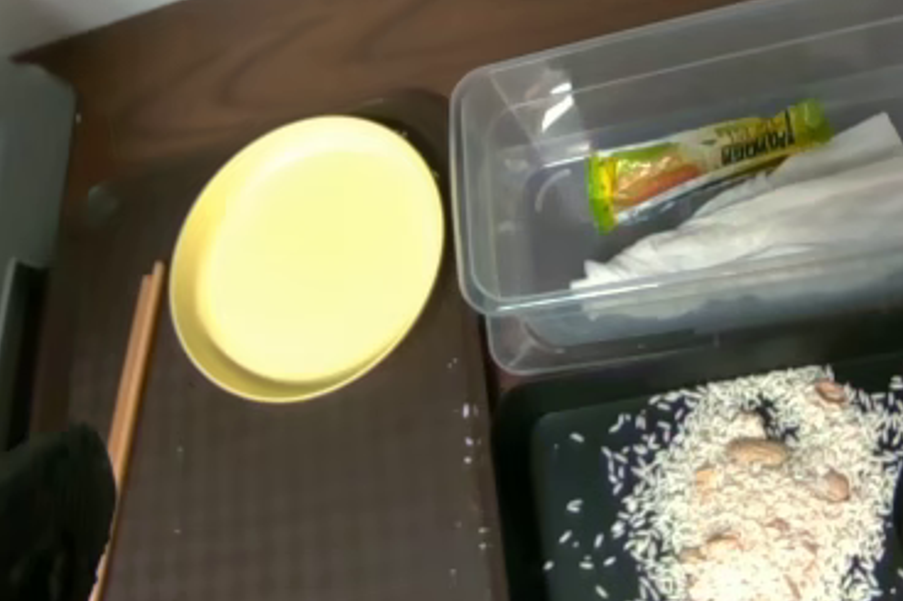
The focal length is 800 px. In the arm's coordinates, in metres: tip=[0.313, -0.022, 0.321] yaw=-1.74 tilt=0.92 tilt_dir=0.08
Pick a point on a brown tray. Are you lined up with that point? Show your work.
Brown tray: at (307, 511)
Going straight down, the gripper lands at: (704, 569)
Offset right in the picture ≈ -0.212 m
Offset up in the picture ≈ 0.028 m
Picture right, in the arm's axes = (cos(yaw), sin(yaw)) = (cos(-1.74), sin(-1.74)) = (-0.168, -0.986)
Picture up, in the arm's axes = (-sin(yaw), cos(yaw)) = (0.986, -0.168)
Move = offset right × picture right + offset up × picture up = -0.212 × (-0.168, -0.986) + 0.028 × (0.986, -0.168) = (0.063, 0.204) m
New position = tip + move = (0.313, -0.022) + (0.063, 0.204) = (0.376, 0.182) m
Distance to move = √(0.063² + 0.204²) = 0.214 m
Lined up (within 0.02 m)? 0.214 ≥ 0.02, so no
